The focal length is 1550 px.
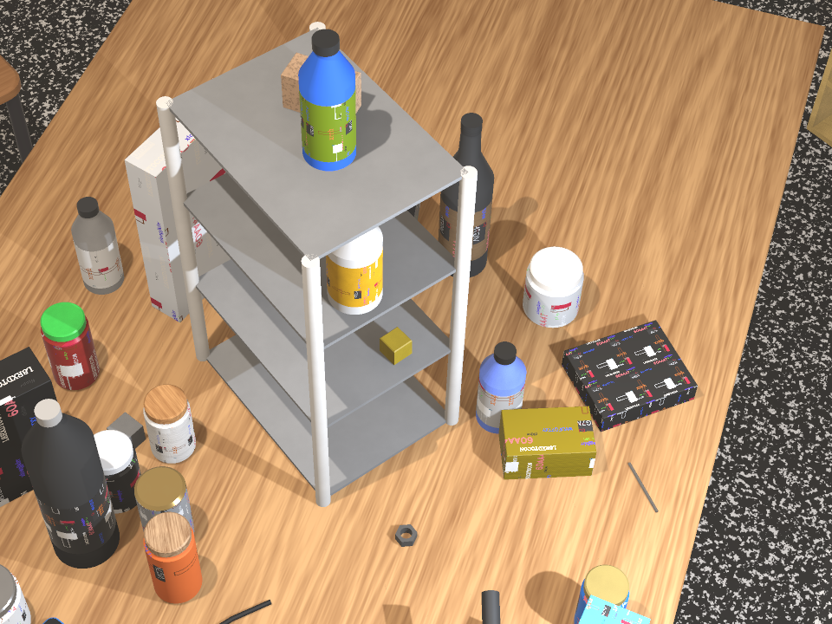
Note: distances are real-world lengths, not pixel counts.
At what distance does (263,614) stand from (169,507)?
19.0 centimetres

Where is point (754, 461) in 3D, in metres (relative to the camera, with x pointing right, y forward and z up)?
(0.652, 2.983, -0.288)

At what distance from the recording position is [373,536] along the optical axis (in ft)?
6.811

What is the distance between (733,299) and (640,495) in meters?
0.383

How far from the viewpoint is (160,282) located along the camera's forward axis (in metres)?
2.231

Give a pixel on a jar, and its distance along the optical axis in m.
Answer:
(169, 424), 2.062 m

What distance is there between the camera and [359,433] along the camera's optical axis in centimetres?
216.8

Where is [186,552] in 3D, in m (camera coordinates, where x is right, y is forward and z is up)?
(-0.285, 1.921, -0.299)

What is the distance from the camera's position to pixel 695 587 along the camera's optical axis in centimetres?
281.7

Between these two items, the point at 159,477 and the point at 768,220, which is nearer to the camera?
the point at 159,477

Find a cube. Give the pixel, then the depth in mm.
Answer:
(395, 345), 2014 mm

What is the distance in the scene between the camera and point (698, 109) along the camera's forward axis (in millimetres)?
2577

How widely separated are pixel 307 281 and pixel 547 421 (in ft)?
1.768

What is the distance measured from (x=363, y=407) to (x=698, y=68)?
35.45 inches

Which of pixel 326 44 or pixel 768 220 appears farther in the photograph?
pixel 768 220

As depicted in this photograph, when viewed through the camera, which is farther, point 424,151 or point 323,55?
point 424,151

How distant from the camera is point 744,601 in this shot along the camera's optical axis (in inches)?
110.26

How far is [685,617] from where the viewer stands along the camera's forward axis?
9.119ft

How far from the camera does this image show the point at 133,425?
2133mm
